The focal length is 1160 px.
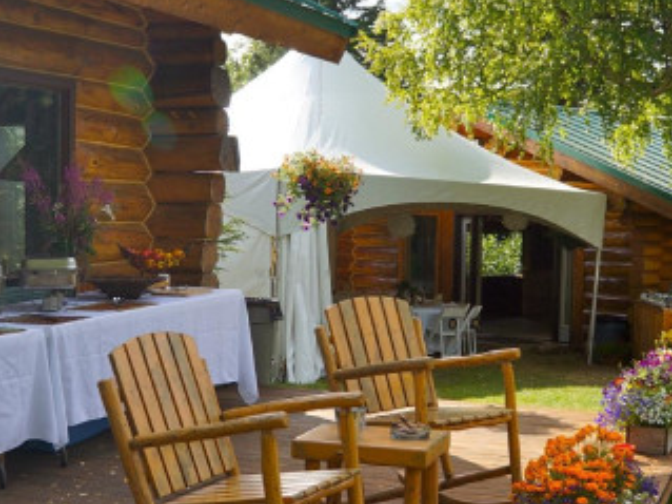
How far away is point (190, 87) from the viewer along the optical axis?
326 inches

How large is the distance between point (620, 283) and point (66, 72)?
9612 millimetres

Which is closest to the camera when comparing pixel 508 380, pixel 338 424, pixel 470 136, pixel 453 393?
pixel 338 424

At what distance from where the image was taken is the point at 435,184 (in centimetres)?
1152

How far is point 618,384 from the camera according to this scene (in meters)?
6.52

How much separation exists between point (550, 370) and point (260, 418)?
10162 mm

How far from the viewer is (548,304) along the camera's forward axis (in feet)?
55.6

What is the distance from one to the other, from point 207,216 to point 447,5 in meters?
4.72

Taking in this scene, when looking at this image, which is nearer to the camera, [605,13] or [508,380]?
[508,380]

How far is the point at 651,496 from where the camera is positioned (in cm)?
435

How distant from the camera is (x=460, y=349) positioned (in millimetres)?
12836

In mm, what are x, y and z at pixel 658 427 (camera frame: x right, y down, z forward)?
(1701, 928, 6185)

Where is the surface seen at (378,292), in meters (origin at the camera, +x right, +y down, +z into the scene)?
(0.56, 0.55, 15.68)

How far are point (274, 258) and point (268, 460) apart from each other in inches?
281

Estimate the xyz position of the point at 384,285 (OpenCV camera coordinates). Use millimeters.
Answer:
(660, 470, 15998)

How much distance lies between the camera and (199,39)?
8255 millimetres

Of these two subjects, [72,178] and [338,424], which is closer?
[338,424]

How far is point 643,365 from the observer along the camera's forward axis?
6.55 m

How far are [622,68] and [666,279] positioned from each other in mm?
4825

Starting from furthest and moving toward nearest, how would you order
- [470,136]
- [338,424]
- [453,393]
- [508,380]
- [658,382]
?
[470,136], [453,393], [658,382], [508,380], [338,424]

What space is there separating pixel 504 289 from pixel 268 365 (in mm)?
9534

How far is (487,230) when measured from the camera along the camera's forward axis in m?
17.8
